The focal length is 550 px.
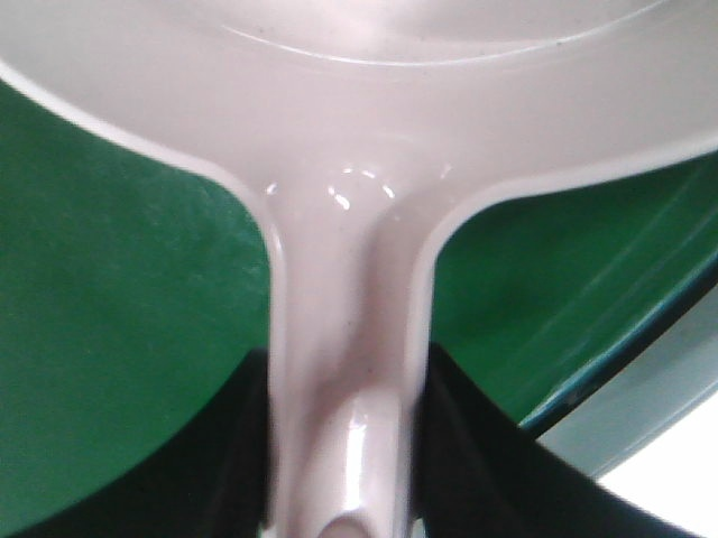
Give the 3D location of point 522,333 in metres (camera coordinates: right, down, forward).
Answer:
(0.063, 0.031, 0.195)

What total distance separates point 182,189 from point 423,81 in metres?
0.097

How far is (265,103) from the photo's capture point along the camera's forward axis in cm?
12.6

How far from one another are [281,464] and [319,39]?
106mm

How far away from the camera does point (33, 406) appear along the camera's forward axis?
0.265 meters

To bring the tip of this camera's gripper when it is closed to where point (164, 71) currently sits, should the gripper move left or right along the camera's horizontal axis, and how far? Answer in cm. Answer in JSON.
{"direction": "left", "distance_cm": 3.9}

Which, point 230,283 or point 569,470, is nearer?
point 569,470

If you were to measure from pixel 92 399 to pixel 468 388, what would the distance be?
0.211 metres

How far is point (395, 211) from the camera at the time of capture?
10.8 cm

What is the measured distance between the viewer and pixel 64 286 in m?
0.224

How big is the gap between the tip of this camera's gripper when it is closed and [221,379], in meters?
0.106

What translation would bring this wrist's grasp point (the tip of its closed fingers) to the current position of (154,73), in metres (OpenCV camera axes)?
(-0.041, -0.067, 0.001)

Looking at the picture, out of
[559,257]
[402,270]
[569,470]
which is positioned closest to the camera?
[569,470]

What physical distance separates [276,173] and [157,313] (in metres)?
0.125

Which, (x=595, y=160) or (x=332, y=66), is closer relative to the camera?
(x=595, y=160)

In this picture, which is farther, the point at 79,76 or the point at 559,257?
the point at 559,257

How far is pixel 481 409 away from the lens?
0.088 metres

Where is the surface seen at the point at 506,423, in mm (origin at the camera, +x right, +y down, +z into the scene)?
(25, 27, 85)

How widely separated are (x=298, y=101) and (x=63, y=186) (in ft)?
0.383

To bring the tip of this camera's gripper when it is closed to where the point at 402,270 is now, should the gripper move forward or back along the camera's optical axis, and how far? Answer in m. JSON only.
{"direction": "back", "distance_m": 0.019}

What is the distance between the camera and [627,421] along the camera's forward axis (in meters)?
0.168

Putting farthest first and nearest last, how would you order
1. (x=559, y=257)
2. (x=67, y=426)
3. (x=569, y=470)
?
(x=67, y=426) > (x=559, y=257) > (x=569, y=470)

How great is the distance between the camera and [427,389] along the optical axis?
9.6 cm

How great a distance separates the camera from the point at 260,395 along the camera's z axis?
0.312 ft

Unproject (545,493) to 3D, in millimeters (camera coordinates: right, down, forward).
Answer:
(25, 30, 68)

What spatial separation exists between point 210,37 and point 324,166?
50mm

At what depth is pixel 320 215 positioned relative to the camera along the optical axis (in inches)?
4.22
